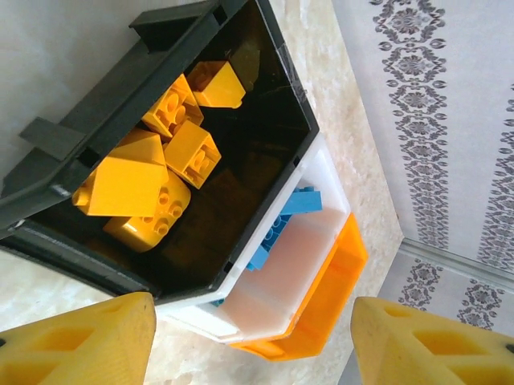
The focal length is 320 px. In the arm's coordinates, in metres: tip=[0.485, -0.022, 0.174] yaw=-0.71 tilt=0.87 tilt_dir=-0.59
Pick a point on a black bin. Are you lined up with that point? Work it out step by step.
Black bin: pixel (263, 138)
Where the gripper would land if it went straight down: (91, 212)
Error right in the picture ≈ 0.137 m
Error up in the picture ≈ 0.019 m
Picture right, in the arm's axes = (cos(yaw), sin(yaw)) = (cos(-0.71), sin(-0.71)) = (0.758, -0.652)
Picture up, in the arm's axes = (-sin(yaw), cos(yaw)) = (0.652, 0.758)
Move = error right · picture right + error up · picture up = 0.137 · (0.758, -0.652) + 0.019 · (0.652, 0.758) = (0.116, -0.075) m
Target = tip + move = (0.485, -0.022) + (0.116, -0.075) = (0.601, -0.097) m
Distance to move = √(0.116² + (-0.075)²) = 0.138 m
Lined up (within 0.02 m)? 0.138 ≥ 0.02, so no
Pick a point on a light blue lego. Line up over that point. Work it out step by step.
Light blue lego: pixel (303, 200)
Where the gripper would land if it went straight down: (91, 212)
Error right in the picture ≈ 0.182 m
Error up in the picture ≈ -0.044 m, ignoring height (the point only appears above the landing spot because of the viewpoint)
Picture right, in the arm's axes = (cos(yaw), sin(yaw)) = (cos(-0.71), sin(-0.71)) = (0.758, -0.652)
Picture up, in the arm's axes = (-sin(yaw), cos(yaw)) = (0.652, 0.758)
Move = error right · picture right + error up · picture up = 0.182 · (0.758, -0.652) + (-0.044) · (0.652, 0.758) = (0.109, -0.152) m
Target = tip + move = (0.485, -0.022) + (0.109, -0.152) = (0.594, -0.174) m
Distance to move = √(0.109² + (-0.152)²) = 0.187 m
Lined up to begin with (within 0.02 m)? 0.187 ≥ 0.02, so no
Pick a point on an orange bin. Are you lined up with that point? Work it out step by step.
Orange bin: pixel (307, 333)
Where the gripper would land if it went straight down: (91, 212)
Error right in the picture ≈ 0.219 m
Error up in the picture ≈ -0.233 m
Picture right, in the arm's axes = (cos(yaw), sin(yaw)) = (cos(-0.71), sin(-0.71)) = (0.758, -0.652)
Picture up, in the arm's axes = (-sin(yaw), cos(yaw)) = (0.652, 0.758)
Move = error right · picture right + error up · picture up = 0.219 · (0.758, -0.652) + (-0.233) · (0.652, 0.758) = (0.014, -0.319) m
Target = tip + move = (0.485, -0.022) + (0.014, -0.319) = (0.499, -0.341) m
Distance to move = √(0.014² + (-0.319)²) = 0.319 m
Lined up (within 0.02 m)? 0.319 ≥ 0.02, so no
